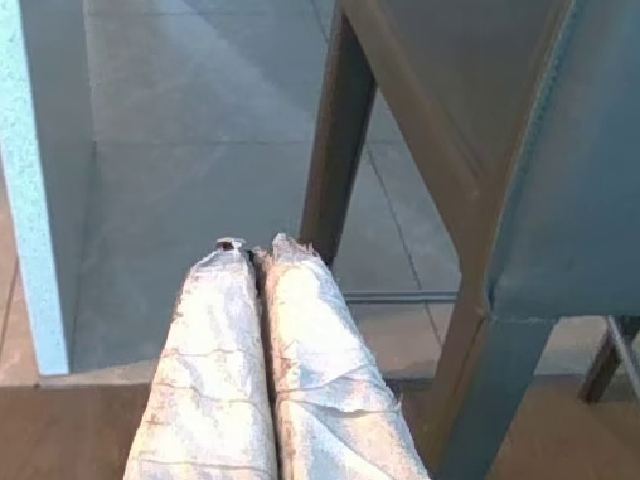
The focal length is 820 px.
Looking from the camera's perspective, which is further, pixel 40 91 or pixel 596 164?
pixel 40 91

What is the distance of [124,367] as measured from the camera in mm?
1082

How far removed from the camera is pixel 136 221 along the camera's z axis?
4.412ft

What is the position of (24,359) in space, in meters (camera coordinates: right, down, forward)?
(-0.406, 0.163, 1.074)

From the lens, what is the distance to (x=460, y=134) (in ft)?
1.579

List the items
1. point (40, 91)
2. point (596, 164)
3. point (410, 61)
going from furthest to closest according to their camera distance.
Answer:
point (40, 91)
point (410, 61)
point (596, 164)

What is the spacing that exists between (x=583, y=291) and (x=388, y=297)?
2.760 feet

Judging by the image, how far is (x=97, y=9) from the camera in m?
1.990

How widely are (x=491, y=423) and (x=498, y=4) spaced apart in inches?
12.83

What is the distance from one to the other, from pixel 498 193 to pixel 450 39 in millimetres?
226

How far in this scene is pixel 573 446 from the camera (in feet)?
3.536

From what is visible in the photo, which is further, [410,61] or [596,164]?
[410,61]

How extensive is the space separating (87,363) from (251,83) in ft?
2.809

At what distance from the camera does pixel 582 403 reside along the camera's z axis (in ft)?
3.737

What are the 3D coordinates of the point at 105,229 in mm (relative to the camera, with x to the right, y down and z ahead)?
(-352, -18, 1316)

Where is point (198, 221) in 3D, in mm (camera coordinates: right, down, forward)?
(-204, -32, 1363)

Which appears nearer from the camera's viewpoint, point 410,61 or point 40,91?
point 410,61

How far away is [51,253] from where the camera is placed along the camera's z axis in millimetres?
944

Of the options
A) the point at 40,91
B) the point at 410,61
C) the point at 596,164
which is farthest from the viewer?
the point at 40,91

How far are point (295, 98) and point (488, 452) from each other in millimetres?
1301

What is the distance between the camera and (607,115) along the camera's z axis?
0.356 metres

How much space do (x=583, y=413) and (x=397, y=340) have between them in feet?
0.852

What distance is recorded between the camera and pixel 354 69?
79.8 centimetres
